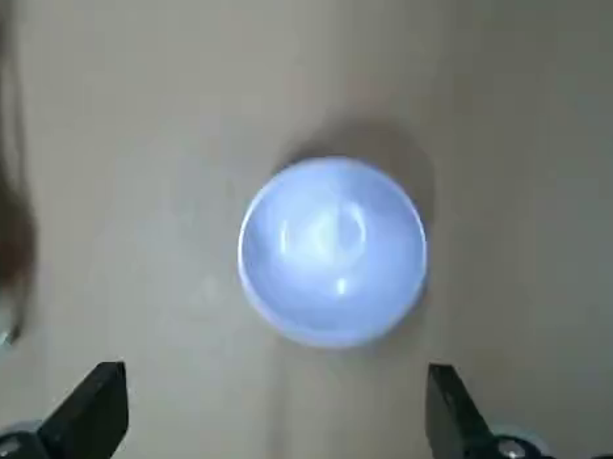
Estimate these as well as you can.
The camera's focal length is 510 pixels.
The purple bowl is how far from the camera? Approx. 16.4 in
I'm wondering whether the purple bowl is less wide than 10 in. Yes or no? Yes
